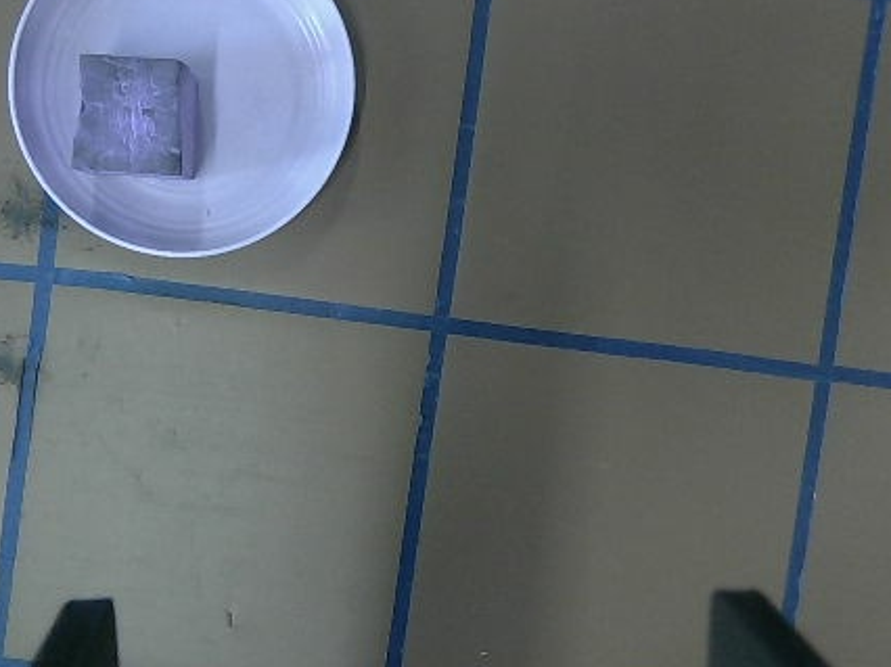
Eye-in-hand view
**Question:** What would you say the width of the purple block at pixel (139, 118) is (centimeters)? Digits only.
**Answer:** 6.5

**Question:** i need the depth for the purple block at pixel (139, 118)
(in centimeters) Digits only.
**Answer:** 52.0

